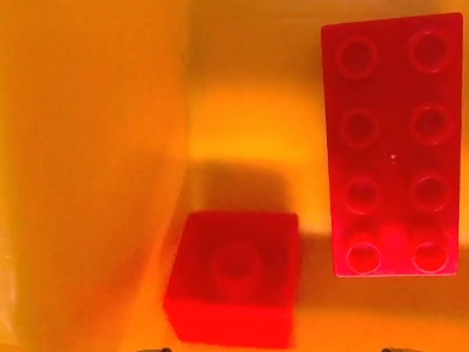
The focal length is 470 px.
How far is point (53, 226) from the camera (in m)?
0.078
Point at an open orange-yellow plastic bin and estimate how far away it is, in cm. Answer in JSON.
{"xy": [59, 127], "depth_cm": 7.8}
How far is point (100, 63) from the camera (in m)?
0.088
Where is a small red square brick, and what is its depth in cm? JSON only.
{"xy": [234, 293], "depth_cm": 11.9}
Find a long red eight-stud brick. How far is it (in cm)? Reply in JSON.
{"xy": [394, 145], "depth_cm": 11.1}
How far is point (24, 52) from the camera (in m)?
0.068
